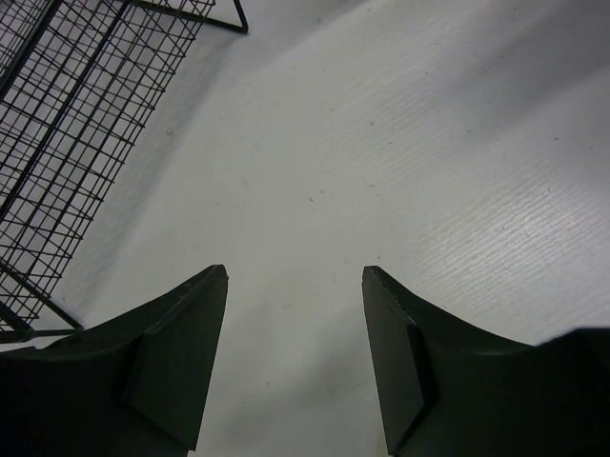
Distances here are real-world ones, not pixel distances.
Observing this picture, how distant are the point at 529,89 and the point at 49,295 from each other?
0.341 m

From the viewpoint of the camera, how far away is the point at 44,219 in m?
0.284

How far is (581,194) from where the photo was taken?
187 mm

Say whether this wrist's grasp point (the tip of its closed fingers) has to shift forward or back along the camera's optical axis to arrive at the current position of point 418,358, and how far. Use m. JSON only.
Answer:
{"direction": "back", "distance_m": 0.073}

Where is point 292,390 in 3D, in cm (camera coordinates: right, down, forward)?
(-0.9, 8.7, 20.6)

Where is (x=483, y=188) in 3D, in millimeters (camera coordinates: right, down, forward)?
(96, -25, 202)

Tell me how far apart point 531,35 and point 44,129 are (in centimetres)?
36.4

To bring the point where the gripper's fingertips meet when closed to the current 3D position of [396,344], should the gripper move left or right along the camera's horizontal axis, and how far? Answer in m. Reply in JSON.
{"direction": "right", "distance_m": 0.029}

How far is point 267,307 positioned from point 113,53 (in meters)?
0.252

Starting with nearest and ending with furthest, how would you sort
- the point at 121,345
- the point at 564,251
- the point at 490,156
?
the point at 121,345, the point at 564,251, the point at 490,156

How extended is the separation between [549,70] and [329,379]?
0.210 m

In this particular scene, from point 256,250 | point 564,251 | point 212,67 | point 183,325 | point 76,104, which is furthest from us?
point 76,104

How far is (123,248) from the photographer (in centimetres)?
25.9

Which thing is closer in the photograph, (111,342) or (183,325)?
(111,342)

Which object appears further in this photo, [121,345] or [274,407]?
[274,407]

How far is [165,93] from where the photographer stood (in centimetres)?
27.9

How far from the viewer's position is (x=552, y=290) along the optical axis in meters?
0.182

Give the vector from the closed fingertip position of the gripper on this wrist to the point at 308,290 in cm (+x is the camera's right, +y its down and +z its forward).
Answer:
(0.6, 1.7, 6.7)

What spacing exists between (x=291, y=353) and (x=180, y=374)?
0.119m

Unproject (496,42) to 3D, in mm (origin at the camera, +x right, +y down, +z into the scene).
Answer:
(111, -113, 217)

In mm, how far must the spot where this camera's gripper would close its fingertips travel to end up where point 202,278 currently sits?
38

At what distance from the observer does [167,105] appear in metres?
0.277

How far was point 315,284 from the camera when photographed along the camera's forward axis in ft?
0.708

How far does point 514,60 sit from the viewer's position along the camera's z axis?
8.34 inches

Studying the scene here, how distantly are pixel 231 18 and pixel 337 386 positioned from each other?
0.266m

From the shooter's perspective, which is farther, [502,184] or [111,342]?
[502,184]

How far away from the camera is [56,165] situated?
293mm
